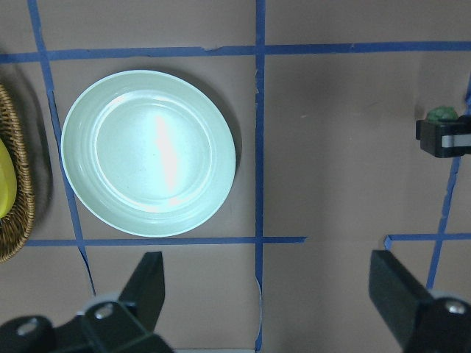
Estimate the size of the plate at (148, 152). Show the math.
Real span: about 19.5 cm
Edges: (61, 153), (234, 153)
Span in the image = 234 - 61 = 173 px
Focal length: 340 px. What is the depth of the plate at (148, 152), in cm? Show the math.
Depth = focal length * real span / span in the image = 340 * 19.5 / 173 = 38.3 cm
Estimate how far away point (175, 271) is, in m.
0.472
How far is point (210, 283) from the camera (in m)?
0.480
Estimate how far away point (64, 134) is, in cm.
37.8
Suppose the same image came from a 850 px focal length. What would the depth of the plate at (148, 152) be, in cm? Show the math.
Depth = focal length * real span / span in the image = 850 * 19.5 / 173 = 95.8 cm
